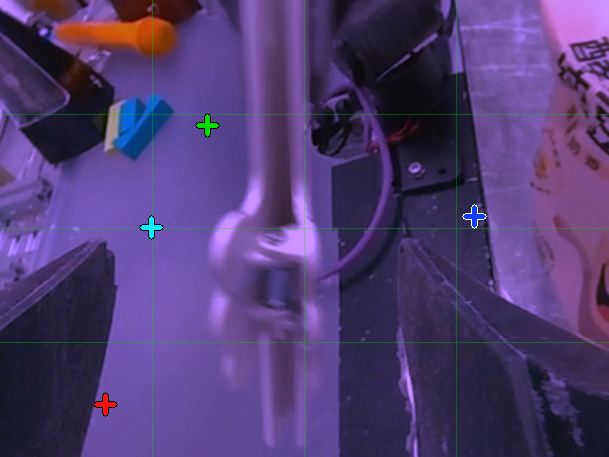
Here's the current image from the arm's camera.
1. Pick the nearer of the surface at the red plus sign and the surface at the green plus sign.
The surface at the red plus sign
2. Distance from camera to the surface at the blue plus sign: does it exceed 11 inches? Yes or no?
Yes
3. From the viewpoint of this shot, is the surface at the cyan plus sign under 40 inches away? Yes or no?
Yes
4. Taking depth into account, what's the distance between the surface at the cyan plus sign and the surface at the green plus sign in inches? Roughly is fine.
5 inches
